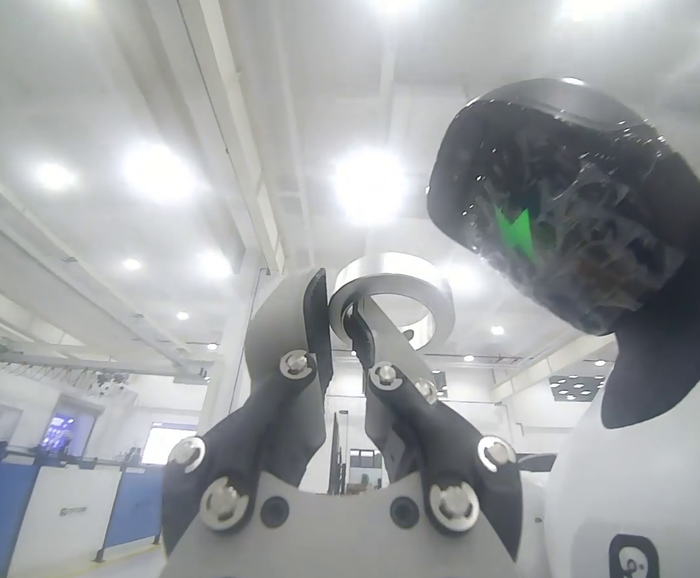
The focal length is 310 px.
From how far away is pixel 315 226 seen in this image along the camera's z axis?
4147 mm

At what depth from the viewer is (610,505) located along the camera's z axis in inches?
6.20

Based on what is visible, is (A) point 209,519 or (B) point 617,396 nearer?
(A) point 209,519

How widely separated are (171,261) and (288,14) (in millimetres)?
3224

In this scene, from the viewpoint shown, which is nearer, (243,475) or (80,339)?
(243,475)

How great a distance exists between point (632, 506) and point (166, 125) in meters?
3.87

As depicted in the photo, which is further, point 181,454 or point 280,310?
point 280,310

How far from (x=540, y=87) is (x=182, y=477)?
33.3cm

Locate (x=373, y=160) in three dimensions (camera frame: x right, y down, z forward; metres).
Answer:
(0.266, -1.438, 3.469)

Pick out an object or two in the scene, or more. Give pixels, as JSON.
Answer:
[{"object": "shiny metal ring", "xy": [436, 306]}]

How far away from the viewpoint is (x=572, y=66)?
275.2 cm

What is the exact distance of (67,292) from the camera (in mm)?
4141

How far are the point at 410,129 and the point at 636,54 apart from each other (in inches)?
84.81

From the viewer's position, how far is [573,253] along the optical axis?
0.711 feet

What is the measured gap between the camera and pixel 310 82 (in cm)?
290.1

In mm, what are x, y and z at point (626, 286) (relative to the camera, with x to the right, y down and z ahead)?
(186, -2, 200)

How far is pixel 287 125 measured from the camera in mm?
3166

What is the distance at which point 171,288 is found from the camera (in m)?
4.58
